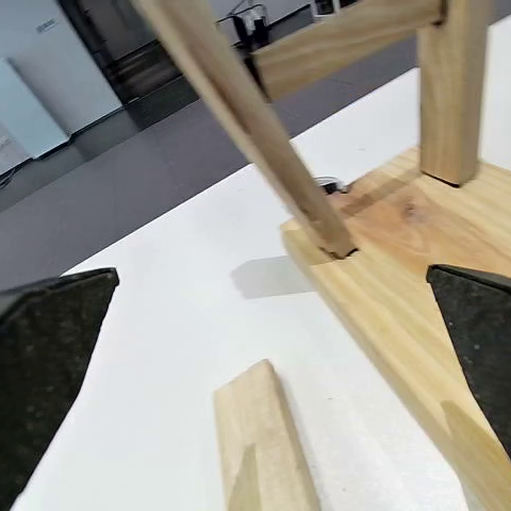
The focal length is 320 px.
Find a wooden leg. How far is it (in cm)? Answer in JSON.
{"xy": [451, 45], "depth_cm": 18.7}
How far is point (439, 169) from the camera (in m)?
0.232
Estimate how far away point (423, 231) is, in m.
0.206
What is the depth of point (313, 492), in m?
0.142
